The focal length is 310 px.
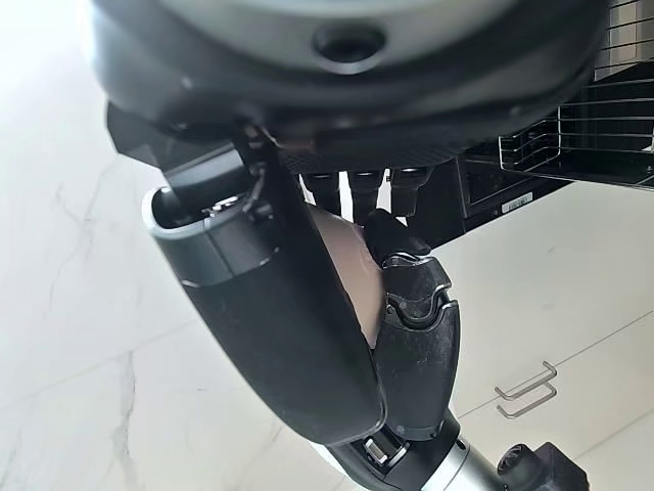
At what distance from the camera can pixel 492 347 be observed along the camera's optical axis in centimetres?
58.0

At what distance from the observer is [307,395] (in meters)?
0.076

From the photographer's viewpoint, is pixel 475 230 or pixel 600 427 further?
pixel 600 427

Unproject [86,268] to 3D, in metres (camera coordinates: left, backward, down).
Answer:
(0.571, -0.729, 0.029)

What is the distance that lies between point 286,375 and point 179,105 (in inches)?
2.34

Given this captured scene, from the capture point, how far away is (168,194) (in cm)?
6.2

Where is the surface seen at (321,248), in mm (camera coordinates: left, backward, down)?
(1, -72, -2)

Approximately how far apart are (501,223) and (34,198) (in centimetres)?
93.9

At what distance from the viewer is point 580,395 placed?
27.93 inches

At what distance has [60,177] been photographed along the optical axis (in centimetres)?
67.0

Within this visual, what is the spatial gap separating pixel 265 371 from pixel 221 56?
6.2 cm

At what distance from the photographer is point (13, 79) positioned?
1.981ft

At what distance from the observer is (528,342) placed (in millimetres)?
602

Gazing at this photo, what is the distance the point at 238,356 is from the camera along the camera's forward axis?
0.231 ft

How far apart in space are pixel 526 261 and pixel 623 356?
17.49 inches

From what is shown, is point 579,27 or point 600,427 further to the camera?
point 600,427
